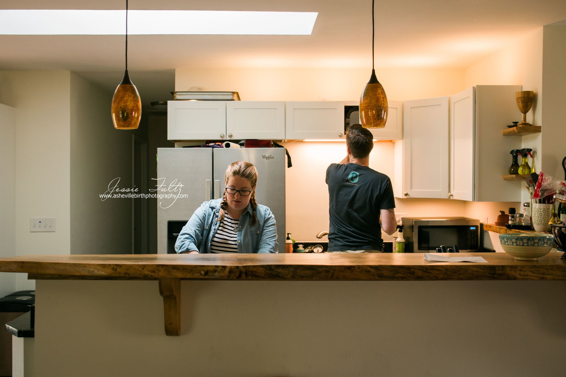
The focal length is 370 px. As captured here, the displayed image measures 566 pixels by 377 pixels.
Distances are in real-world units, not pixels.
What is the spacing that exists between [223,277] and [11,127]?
3.18 metres

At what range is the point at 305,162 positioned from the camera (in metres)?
3.44

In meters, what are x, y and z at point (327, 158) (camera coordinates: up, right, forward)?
(0.28, 0.42, 3.44)

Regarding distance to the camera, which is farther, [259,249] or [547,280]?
[259,249]

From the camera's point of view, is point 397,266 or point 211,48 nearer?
point 397,266

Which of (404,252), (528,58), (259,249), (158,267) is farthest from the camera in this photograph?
(404,252)

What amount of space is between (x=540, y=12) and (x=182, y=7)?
2.13 metres

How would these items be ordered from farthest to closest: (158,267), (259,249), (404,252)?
(404,252) → (259,249) → (158,267)

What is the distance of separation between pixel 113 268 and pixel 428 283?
41.7 inches

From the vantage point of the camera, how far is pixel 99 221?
3.99 meters

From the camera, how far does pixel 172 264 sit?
1124mm

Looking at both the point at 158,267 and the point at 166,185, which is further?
the point at 166,185

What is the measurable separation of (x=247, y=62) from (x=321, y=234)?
162 cm

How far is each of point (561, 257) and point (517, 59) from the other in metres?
1.98

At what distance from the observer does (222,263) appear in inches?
45.2

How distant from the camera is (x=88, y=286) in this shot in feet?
4.40

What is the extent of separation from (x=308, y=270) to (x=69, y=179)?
3.02 meters

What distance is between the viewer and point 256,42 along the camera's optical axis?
273 centimetres

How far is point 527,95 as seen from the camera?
2484 millimetres

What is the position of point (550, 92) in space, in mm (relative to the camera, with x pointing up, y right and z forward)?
(635, 1773, 2449)

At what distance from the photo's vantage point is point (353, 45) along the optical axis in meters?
2.78

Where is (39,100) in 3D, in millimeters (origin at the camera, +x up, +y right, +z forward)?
(790, -2199, 3328)

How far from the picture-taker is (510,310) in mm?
1311
